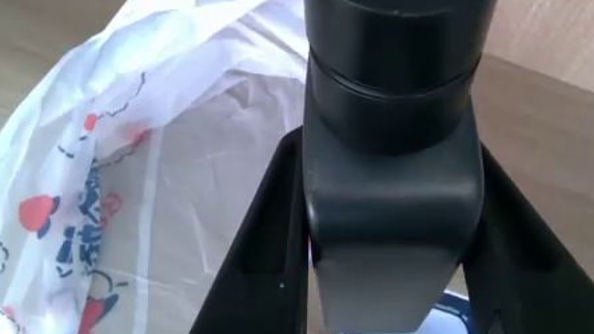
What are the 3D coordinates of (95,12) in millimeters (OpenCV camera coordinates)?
(-199, -154, 450)

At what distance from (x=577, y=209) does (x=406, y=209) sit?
357mm

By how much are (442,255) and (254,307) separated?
4.2 cm

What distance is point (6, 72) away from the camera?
1.404 ft

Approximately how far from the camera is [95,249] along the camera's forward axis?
35.8 centimetres

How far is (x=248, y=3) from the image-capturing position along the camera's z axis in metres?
0.293

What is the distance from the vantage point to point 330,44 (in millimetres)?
63

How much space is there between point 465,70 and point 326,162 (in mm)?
30

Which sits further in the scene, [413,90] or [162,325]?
[162,325]

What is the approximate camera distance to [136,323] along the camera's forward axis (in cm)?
33.9

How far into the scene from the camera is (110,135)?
14.07 inches

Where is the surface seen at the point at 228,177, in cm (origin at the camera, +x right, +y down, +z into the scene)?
(-5.4, 0.8, 36.4)

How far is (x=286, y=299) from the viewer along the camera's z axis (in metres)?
0.075

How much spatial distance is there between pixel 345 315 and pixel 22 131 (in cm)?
25.7

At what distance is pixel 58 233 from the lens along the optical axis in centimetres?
33.1

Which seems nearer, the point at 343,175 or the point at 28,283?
the point at 343,175

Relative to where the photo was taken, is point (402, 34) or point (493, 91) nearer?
point (402, 34)
